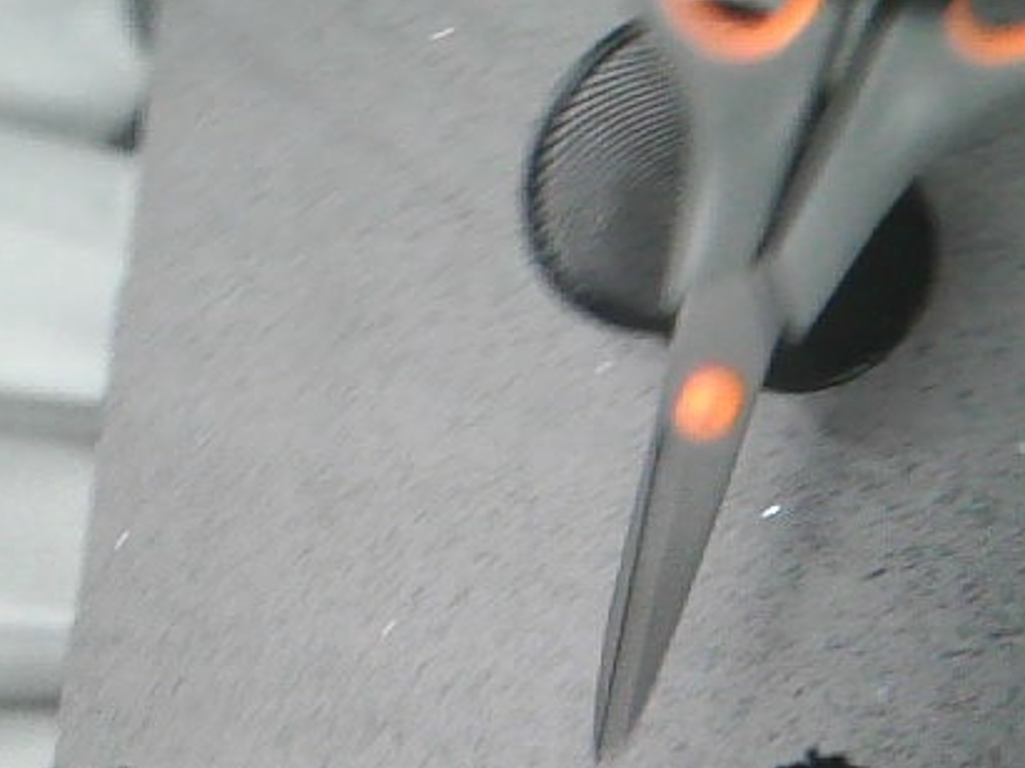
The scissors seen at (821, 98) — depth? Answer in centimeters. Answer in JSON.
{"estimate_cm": 18.1}
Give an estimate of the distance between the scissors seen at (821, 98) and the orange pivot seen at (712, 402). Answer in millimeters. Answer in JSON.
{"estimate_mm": 50}
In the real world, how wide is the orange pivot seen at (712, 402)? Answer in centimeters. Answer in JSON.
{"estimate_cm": 1.1}
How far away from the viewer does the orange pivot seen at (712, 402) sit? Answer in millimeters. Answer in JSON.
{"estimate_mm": 205}
